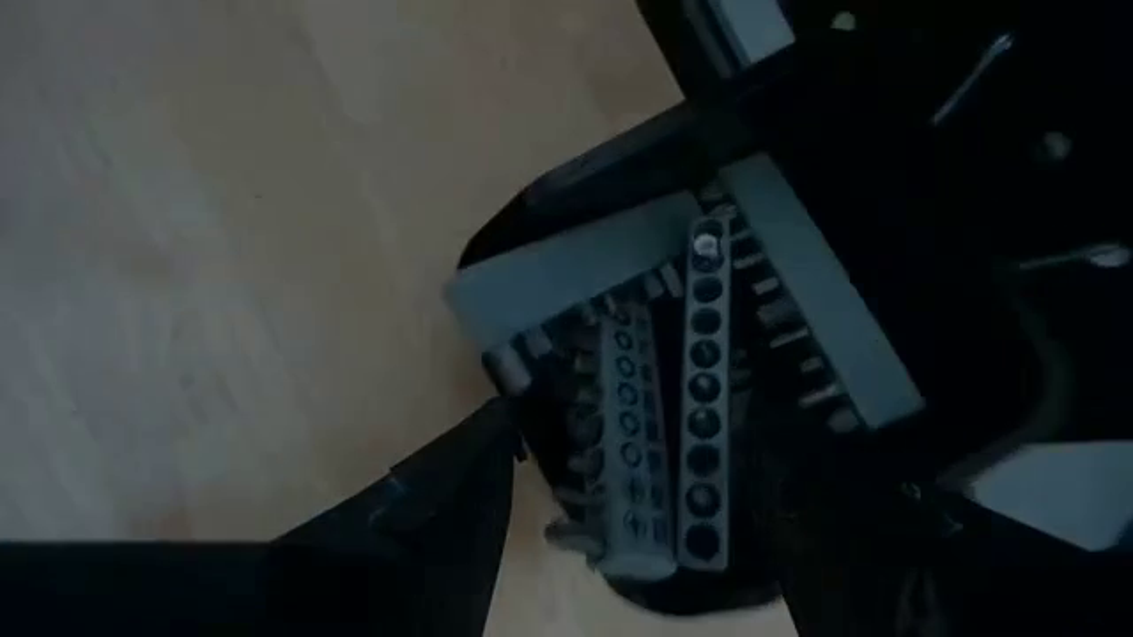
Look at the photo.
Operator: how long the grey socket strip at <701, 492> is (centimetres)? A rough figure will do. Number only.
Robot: 8
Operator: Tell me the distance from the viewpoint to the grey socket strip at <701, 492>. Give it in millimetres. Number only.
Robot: 116
